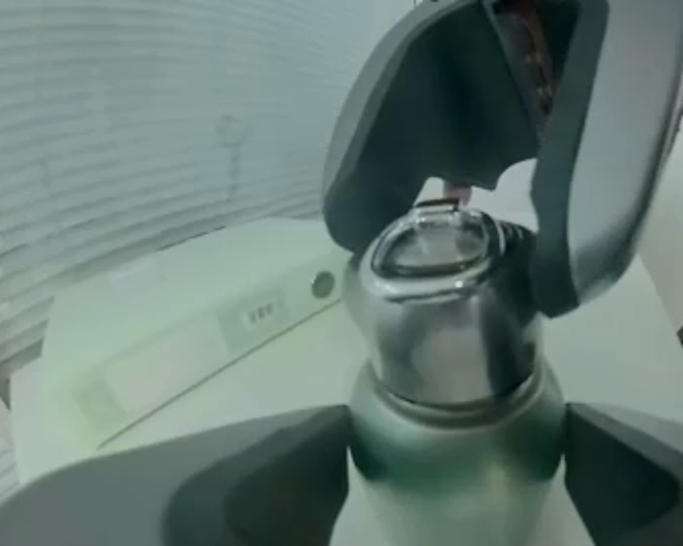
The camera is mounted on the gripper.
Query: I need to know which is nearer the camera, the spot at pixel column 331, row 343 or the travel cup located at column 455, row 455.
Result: the travel cup located at column 455, row 455
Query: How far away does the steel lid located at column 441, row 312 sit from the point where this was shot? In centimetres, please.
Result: 5.3 cm
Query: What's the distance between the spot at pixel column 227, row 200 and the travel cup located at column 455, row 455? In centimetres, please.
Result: 52.1 cm
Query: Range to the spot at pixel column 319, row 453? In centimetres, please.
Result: 7.5 cm
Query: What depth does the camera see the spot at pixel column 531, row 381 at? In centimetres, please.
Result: 6.2 cm
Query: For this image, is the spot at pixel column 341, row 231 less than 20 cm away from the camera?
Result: yep
